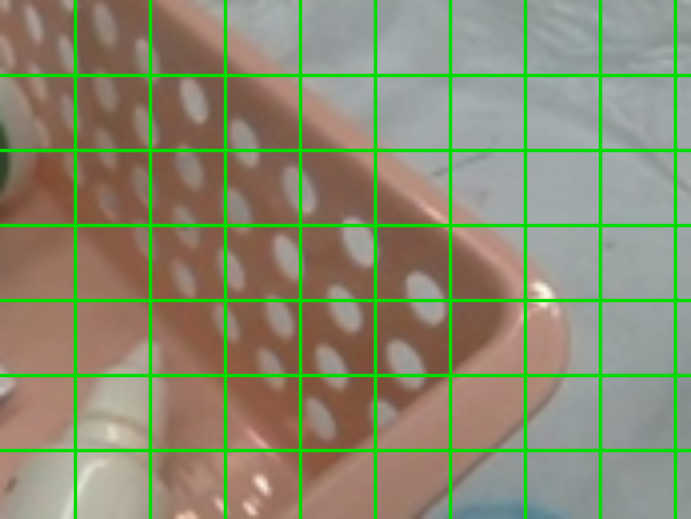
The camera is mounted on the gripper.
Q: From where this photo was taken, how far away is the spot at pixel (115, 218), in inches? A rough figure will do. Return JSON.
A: {"estimate_in": 9}
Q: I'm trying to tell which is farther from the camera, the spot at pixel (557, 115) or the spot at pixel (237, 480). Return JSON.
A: {"estimate": "spot at pixel (557, 115)"}
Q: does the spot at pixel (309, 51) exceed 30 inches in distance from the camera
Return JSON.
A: {"estimate": false}
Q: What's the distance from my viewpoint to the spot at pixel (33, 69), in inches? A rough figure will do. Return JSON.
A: {"estimate_in": 9}
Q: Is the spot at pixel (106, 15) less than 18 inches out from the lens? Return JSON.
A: {"estimate": true}
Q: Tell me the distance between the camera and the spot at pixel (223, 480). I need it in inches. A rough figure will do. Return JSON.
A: {"estimate_in": 8}
